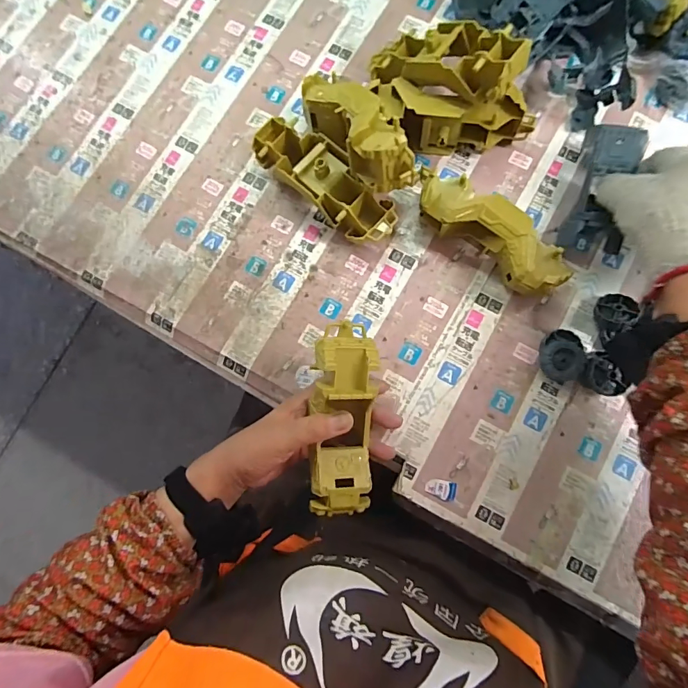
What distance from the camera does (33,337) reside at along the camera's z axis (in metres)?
1.27

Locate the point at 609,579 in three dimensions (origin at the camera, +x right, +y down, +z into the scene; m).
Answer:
(0.250, 0.222, 0.397)

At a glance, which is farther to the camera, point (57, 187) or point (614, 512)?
point (57, 187)

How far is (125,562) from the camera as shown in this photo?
1.126 feet

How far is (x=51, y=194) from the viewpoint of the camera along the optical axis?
1.662ft

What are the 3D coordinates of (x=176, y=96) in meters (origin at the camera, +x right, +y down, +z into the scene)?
(-0.203, -0.300, 0.515)

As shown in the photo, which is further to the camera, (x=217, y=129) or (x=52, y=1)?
(x=52, y=1)

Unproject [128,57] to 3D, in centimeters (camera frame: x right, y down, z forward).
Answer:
(-26.8, -35.8, 53.3)

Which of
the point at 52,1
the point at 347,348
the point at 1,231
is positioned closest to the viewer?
the point at 347,348

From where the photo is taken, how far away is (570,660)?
0.45 m

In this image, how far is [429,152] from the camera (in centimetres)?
46.6

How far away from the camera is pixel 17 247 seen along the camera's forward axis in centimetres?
49.8

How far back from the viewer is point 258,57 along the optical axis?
51.6 centimetres

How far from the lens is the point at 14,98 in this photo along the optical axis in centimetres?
53.5

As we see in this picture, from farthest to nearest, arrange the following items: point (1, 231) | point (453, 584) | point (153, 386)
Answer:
1. point (153, 386)
2. point (1, 231)
3. point (453, 584)

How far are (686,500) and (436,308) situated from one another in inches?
9.89

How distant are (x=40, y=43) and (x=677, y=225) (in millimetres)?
742

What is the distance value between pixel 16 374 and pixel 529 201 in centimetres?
145.5

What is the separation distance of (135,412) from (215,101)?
1.02 metres

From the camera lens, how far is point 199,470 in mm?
381

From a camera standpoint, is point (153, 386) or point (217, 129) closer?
point (217, 129)

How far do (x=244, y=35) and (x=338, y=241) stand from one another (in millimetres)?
297

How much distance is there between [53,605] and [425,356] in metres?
0.38
